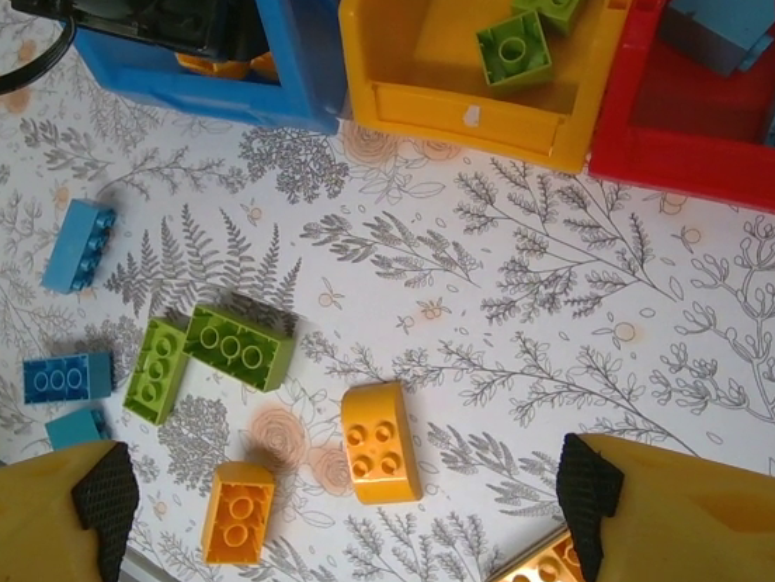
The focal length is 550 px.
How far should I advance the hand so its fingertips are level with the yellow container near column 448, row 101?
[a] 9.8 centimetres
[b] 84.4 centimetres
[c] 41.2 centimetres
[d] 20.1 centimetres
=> d
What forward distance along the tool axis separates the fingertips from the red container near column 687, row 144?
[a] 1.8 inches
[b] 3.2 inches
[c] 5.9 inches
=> c
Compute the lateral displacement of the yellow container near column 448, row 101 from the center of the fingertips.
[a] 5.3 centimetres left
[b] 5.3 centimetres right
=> b
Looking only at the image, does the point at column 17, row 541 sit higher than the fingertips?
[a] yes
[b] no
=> b
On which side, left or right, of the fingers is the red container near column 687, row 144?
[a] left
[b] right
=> b
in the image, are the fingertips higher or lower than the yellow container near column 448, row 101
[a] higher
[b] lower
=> b
